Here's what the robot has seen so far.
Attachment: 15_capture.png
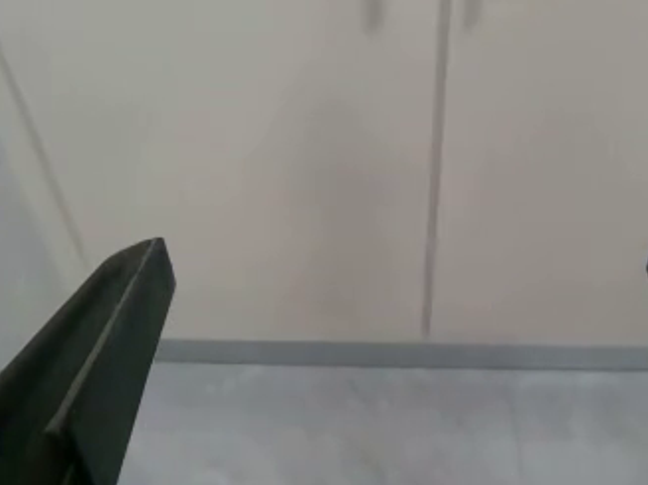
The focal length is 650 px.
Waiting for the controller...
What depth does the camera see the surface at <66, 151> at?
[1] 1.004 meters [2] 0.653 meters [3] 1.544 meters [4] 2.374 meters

[2]

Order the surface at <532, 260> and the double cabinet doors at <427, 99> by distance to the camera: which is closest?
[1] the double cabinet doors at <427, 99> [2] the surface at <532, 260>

[1]

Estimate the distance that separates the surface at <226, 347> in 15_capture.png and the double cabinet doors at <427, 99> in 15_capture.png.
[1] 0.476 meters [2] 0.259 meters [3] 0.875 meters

[1]

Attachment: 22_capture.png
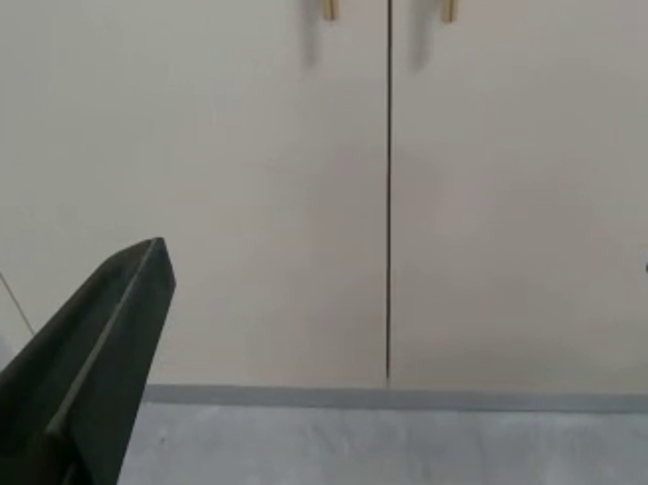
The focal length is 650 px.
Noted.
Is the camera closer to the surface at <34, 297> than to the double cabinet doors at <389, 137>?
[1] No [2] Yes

[1]

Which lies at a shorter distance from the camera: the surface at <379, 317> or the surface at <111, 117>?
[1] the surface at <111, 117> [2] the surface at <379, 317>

[1]

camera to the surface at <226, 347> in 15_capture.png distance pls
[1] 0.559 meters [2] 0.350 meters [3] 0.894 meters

[3]

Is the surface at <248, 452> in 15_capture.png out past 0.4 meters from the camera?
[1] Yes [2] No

[1]

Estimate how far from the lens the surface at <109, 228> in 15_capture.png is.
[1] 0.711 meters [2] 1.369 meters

[1]

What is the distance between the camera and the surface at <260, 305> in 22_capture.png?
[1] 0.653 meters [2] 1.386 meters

[1]

